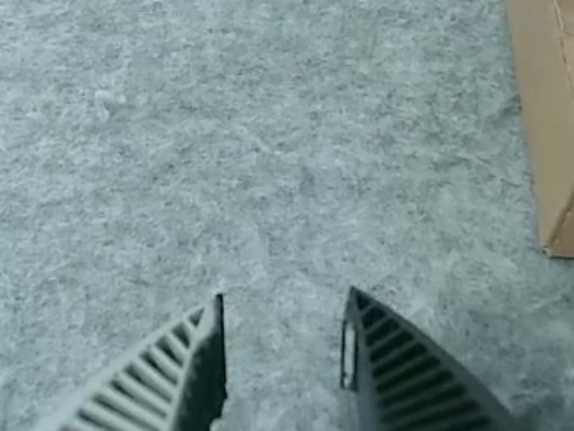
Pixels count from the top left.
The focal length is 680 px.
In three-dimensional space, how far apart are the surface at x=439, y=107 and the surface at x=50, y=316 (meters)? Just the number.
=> 0.164
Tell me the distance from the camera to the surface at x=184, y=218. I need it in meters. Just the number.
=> 0.246
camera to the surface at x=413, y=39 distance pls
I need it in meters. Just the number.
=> 0.291
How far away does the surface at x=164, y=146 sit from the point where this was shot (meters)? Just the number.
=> 0.267
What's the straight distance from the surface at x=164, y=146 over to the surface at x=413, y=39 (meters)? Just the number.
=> 0.117
